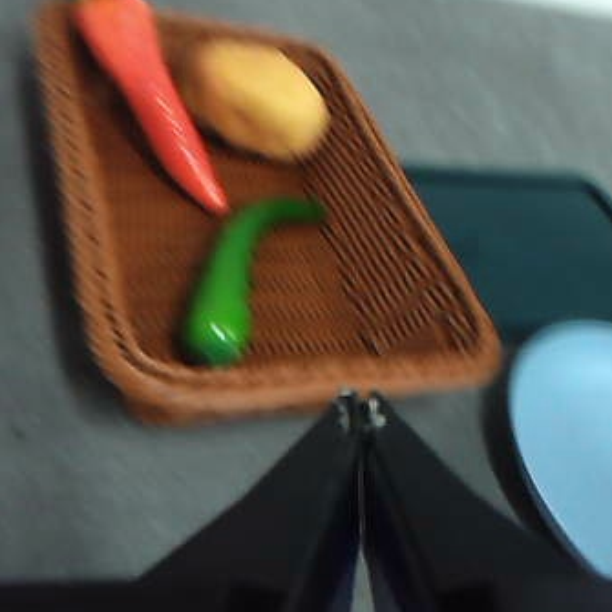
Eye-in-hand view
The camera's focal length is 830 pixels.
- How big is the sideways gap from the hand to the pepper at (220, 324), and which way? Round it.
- Roughly 6 cm to the left.
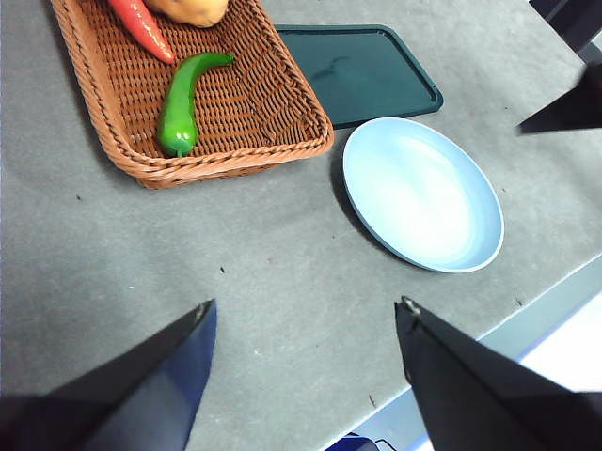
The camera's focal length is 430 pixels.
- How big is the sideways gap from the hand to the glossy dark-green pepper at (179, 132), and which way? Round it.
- Roughly 10 cm to the left.
